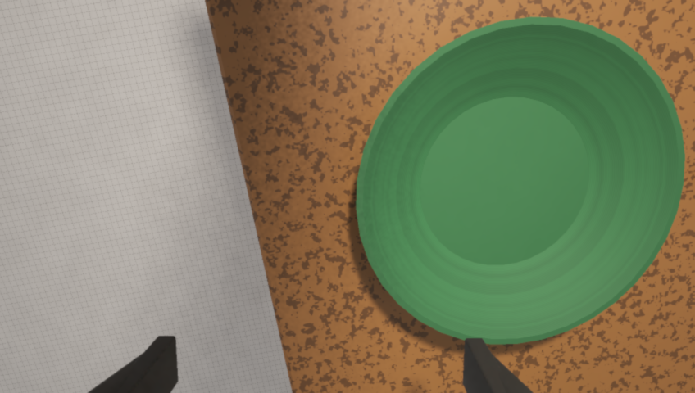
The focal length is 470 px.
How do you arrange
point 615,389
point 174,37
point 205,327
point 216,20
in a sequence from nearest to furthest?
point 216,20 → point 615,389 → point 174,37 → point 205,327

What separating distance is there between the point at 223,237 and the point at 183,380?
38.1 cm

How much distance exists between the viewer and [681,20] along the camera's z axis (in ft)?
0.737

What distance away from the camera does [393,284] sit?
22.3 centimetres

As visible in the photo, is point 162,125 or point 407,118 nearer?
point 407,118

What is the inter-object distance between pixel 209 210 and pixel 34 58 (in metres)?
0.447

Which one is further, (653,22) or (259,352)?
(259,352)

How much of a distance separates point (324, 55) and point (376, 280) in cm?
11.6

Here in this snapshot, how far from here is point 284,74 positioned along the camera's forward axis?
0.217 m

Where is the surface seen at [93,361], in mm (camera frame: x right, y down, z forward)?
(-596, 388, 1107)

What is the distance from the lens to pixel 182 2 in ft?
3.028

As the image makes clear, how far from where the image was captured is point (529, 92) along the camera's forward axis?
22.3 centimetres

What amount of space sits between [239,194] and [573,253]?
2.835ft

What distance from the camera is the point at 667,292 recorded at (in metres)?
0.263

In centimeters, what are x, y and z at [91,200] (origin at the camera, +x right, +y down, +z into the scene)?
(-54.8, 0.8, 100.9)

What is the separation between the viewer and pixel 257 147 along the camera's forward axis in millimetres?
225

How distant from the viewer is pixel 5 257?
3.367 feet
